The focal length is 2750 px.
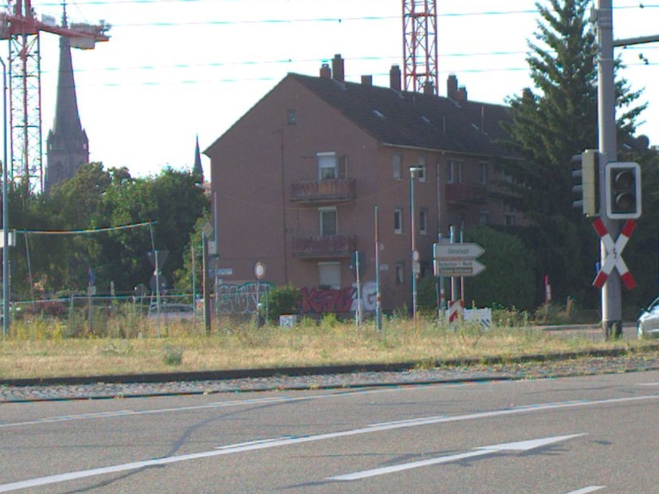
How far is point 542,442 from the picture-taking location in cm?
2341

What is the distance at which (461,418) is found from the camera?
27074 mm

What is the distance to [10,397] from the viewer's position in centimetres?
3072

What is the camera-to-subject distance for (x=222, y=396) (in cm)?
3119

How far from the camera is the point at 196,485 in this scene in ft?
64.2

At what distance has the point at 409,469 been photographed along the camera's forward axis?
20.8m

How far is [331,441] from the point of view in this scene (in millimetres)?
24159

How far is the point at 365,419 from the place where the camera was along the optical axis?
2673 cm

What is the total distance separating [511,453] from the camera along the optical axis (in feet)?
73.5
